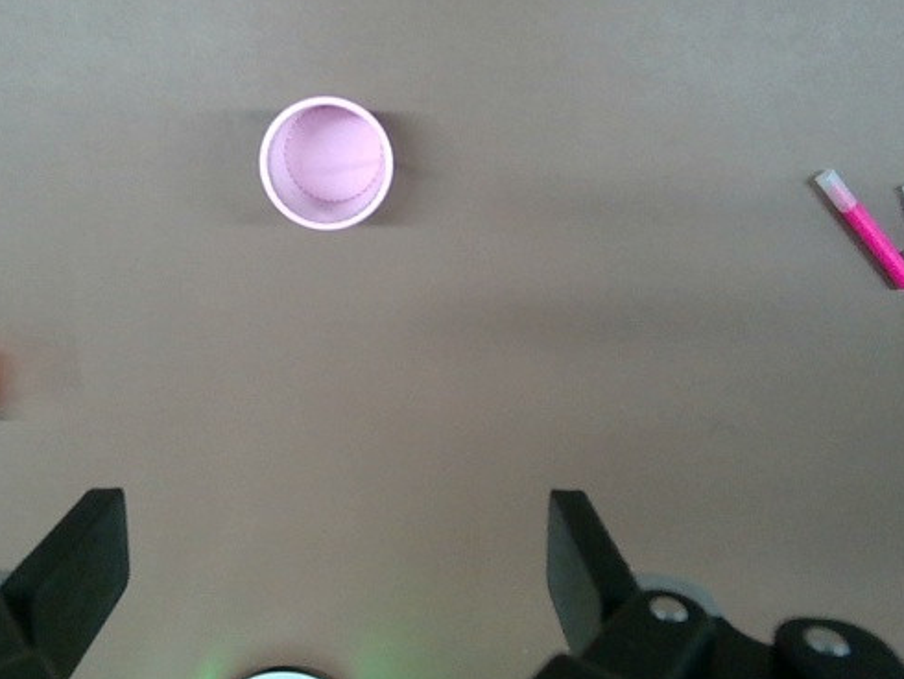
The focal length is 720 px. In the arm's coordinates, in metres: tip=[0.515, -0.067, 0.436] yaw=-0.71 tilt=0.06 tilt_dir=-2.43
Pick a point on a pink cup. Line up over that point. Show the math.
Pink cup: pixel (327, 157)
Spot straight below the gripper: (376, 262)
Offset right in the image ≈ -0.037 m
Offset up in the image ≈ 0.087 m
Image right, in the arm's axes = (cos(yaw), sin(yaw)) = (cos(-0.71), sin(-0.71)) = (0.758, -0.652)
Image up, in the arm's axes = (-sin(yaw), cos(yaw)) = (0.652, 0.758)
Move = offset right · image right + offset up · image up = -0.037 · (0.758, -0.652) + 0.087 · (0.652, 0.758) = (0.029, 0.090) m
Target = tip + move = (0.515, -0.067) + (0.029, 0.090) = (0.544, 0.023) m
Length of the move = √(0.029² + 0.090²) = 0.095 m
Already lined up (within 0.02 m)? 0.095 ≥ 0.02, so no
